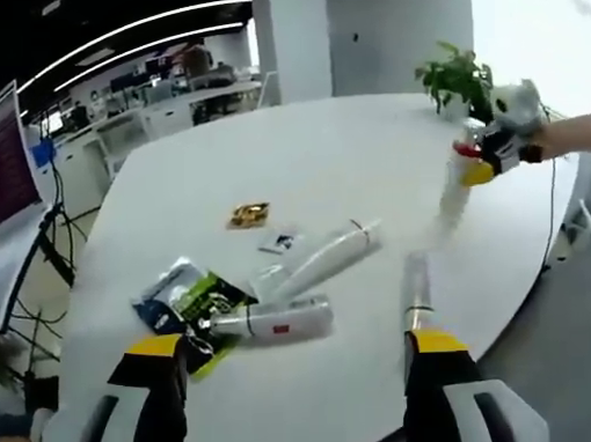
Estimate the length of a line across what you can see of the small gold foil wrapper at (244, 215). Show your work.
Physical span: about 6.2 cm
Edges: (232, 215), (267, 215)
Span in the image = 267 - 232 = 35 px
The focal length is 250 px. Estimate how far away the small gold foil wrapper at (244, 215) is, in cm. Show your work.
Distance from the camera = focal length * physical span / span in the image = 250 * 6.2 / 35 = 44.3 cm
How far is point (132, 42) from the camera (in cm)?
315.7
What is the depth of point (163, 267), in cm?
32.9
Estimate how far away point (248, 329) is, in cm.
22.4
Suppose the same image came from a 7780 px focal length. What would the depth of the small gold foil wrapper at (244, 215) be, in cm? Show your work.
Distance from the camera = focal length * physical span / span in the image = 7780 * 6.2 / 35 = 1378.2 cm
